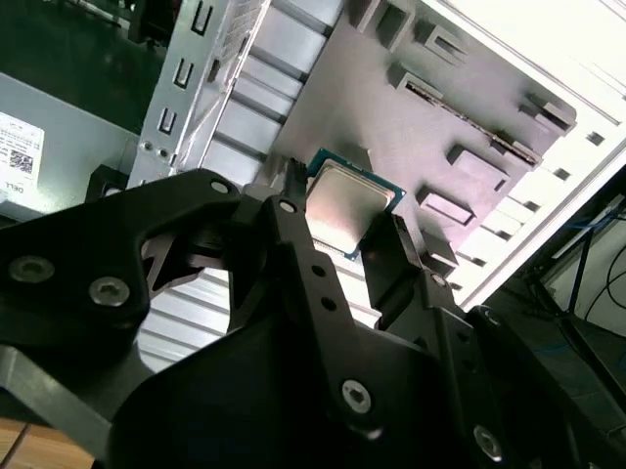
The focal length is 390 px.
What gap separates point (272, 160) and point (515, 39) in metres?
0.220

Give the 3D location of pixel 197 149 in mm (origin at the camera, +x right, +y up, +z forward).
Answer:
(-102, 73, 342)

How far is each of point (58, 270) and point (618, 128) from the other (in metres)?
0.432

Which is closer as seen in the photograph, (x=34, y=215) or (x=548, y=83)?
(x=34, y=215)

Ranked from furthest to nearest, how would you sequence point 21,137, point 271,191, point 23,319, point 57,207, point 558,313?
point 558,313 > point 57,207 > point 21,137 > point 271,191 > point 23,319

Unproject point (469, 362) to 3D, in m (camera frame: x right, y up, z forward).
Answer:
(0.035, -0.029, 0.085)

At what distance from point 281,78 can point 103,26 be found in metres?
0.134

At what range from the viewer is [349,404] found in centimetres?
6.2

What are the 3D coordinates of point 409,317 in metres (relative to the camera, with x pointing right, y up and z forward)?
(0.028, -0.025, 0.112)

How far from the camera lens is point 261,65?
313 millimetres

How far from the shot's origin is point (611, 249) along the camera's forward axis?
1277 millimetres

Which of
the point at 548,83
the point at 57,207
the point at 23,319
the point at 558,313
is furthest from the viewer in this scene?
the point at 558,313

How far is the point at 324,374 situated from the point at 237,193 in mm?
60

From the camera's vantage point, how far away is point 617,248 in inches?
50.19

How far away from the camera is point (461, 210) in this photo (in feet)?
1.211

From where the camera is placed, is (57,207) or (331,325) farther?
(57,207)

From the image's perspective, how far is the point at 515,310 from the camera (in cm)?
159.8

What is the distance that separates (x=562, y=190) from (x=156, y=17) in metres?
0.382

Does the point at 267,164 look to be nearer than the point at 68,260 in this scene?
No

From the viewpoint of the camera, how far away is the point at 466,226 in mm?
375

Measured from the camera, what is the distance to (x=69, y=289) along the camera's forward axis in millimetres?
62

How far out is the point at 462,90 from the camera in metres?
0.317
